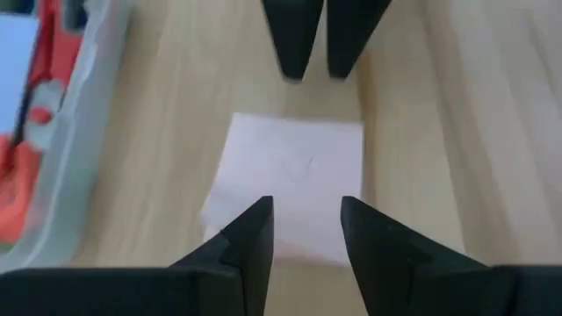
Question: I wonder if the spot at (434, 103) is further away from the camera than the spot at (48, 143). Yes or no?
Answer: yes

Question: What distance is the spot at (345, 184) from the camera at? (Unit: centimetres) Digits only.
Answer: 15.5

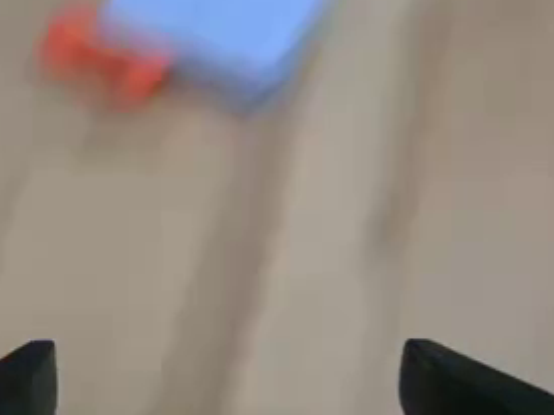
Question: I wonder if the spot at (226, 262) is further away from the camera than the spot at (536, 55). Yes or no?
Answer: no

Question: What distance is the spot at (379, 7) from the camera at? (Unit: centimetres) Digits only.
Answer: 28.7

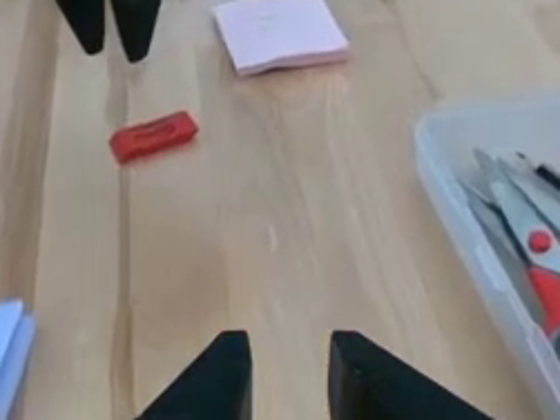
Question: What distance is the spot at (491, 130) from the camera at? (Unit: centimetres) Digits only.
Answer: 39.9

